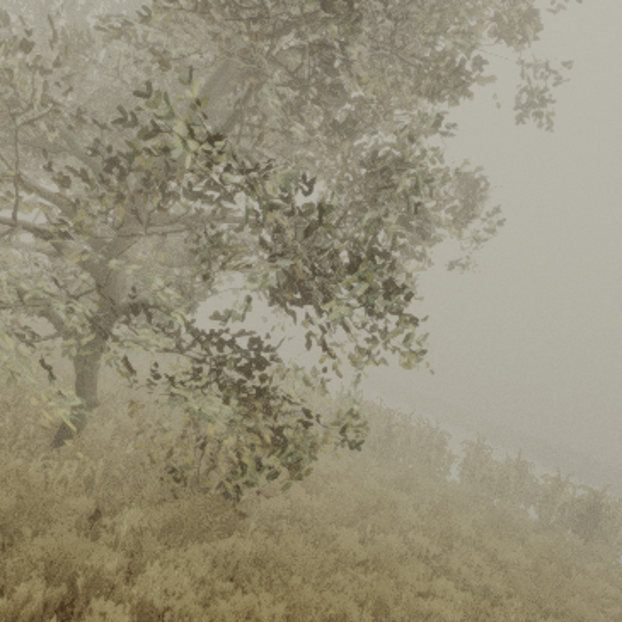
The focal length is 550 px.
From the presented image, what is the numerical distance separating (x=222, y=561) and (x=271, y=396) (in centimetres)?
201

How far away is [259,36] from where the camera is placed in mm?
5667

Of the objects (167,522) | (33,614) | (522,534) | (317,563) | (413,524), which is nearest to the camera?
(33,614)

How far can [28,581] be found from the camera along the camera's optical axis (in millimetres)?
5197

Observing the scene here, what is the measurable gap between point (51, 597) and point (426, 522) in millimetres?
6630

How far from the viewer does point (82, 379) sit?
8.57 m

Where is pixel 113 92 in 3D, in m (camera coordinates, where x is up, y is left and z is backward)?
(4.24, 3.72, -11.63)

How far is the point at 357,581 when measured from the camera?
6859mm

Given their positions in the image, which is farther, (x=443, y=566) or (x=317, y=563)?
(x=443, y=566)

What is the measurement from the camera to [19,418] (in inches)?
329

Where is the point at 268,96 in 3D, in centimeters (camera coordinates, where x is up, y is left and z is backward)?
(245, 42, -651)

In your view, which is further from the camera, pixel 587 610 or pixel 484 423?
pixel 484 423

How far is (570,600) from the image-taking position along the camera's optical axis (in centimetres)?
789

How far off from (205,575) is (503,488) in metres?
13.4

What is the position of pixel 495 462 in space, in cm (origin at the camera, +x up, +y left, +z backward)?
(-506, -617, -1713)

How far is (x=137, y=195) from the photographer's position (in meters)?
6.19

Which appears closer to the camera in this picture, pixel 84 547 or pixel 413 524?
pixel 84 547

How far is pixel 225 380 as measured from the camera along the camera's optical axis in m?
7.28

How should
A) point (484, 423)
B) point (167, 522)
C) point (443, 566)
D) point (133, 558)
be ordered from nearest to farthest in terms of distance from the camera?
point (133, 558)
point (167, 522)
point (443, 566)
point (484, 423)

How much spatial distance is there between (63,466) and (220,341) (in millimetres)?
2472
